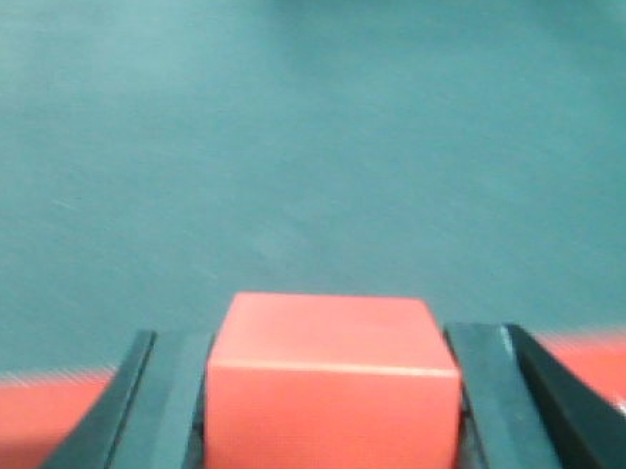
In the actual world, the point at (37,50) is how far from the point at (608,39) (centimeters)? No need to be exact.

55 cm

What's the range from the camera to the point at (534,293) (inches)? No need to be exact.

17 in

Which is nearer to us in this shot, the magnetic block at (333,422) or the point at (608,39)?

the magnetic block at (333,422)

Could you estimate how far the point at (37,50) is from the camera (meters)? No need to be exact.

0.65 m

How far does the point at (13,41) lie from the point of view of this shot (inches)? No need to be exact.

26 in

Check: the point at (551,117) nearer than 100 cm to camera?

yes

